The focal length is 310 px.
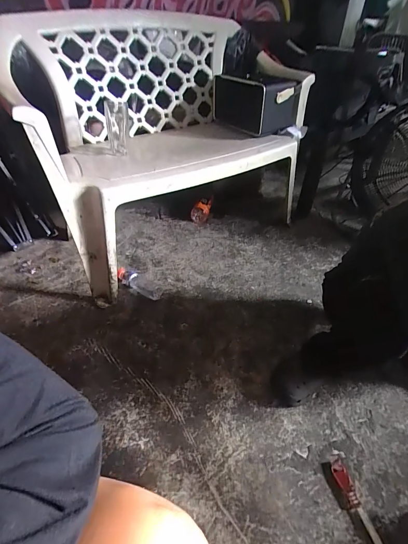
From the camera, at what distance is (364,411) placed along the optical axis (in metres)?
0.826

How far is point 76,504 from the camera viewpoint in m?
0.232

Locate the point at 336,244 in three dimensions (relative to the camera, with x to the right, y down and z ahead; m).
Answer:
(0.606, -0.125, 1.408)

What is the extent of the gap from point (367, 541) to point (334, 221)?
1314 mm

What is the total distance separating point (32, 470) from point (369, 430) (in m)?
0.831

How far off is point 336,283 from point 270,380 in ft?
1.111

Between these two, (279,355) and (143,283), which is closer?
(279,355)

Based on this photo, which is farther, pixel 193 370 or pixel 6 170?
pixel 6 170

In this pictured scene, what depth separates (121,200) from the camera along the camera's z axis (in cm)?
90.9

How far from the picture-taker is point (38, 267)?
1.202 meters

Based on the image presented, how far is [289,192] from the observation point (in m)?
1.407

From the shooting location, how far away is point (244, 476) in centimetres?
70.0

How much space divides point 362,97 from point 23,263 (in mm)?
1627

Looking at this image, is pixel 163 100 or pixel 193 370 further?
pixel 163 100

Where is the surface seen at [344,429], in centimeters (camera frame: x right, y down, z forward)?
(36.2, 40.5, 79.1)

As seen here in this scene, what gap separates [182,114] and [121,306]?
845 mm

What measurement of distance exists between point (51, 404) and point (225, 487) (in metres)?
0.592

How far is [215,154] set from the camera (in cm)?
105.2

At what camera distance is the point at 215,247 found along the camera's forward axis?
1.370m

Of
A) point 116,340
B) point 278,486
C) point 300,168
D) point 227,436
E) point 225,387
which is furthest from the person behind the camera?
point 300,168

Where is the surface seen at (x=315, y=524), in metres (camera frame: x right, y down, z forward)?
(0.231, 0.524, 0.637)

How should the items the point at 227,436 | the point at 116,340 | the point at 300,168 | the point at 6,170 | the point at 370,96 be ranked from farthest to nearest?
the point at 300,168 → the point at 370,96 → the point at 6,170 → the point at 116,340 → the point at 227,436

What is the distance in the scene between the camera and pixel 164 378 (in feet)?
2.852
